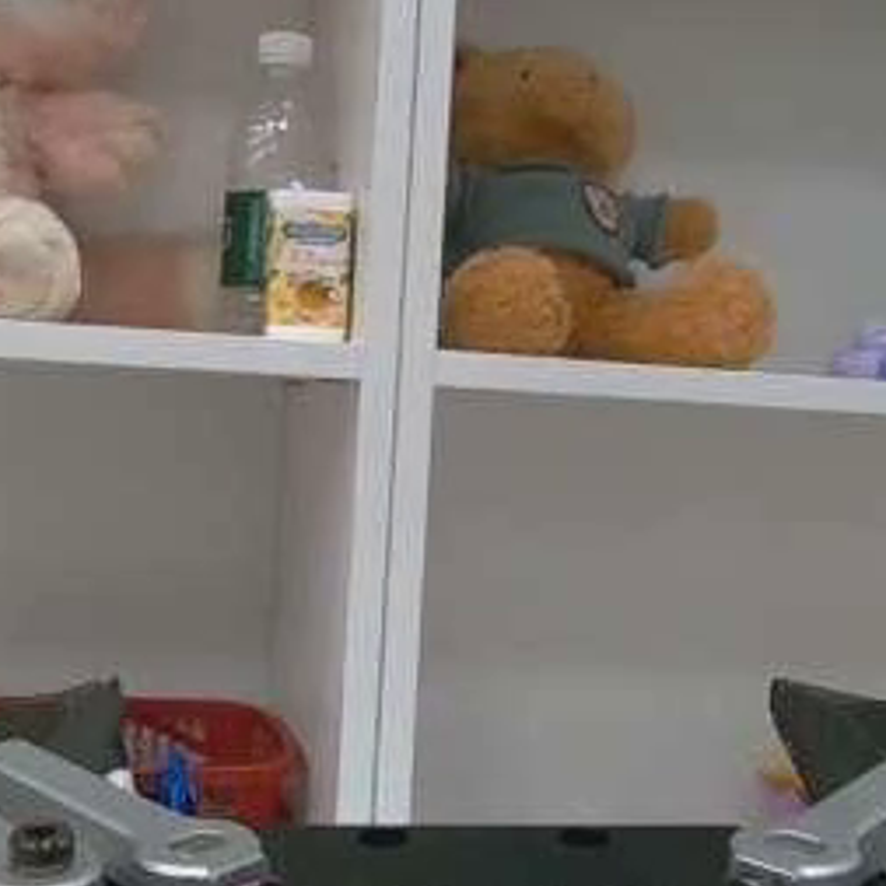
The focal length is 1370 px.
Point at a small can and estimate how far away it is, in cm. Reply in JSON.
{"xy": [309, 222], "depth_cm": 71.4}
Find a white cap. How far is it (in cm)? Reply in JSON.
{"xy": [278, 47], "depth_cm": 78.4}
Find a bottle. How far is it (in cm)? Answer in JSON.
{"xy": [278, 145], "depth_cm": 77.6}
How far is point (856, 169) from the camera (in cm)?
101.9
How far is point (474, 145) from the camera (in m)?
0.88
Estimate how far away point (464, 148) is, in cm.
88.0
